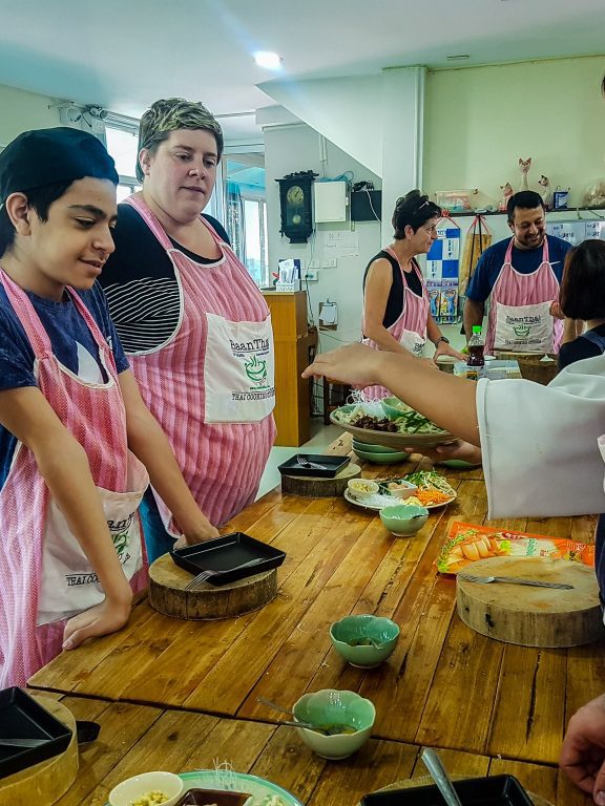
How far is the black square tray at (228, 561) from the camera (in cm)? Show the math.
Edges: (170, 552), (285, 557)
Real span ≈ 25.0 cm
Span in the image = √((285 - 170)² + (557 - 552)²) = 115 px
Focal length ≈ 700 px
Distance from the camera = focal length × real span / span in the image = 700 × 25.0 / 115 = 152.2 cm
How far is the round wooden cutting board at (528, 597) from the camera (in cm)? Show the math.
Edges: (455, 604), (599, 604)
Real span ≈ 26.3 cm
Span in the image = 599 - 455 = 144 px
Distance from the camera = focal length × real span / span in the image = 700 × 26.3 / 144 = 127.8 cm
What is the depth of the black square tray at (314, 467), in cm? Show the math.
Edges: (280, 464), (346, 467)
Real span ≈ 20.5 cm
Span in the image = √((346 - 280)² + (467 - 464)²) = 66 px
Distance from the camera = focal length × real span / span in the image = 700 × 20.5 / 66 = 217.4 cm
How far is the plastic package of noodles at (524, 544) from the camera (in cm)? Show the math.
Edges: (441, 548), (593, 547)
Real span ≈ 34.7 cm
Span in the image = √((593 - 441)² + (548 - 547)²) = 152 px
Distance from the camera = focal length × real span / span in the image = 700 × 34.7 / 152 = 159.8 cm
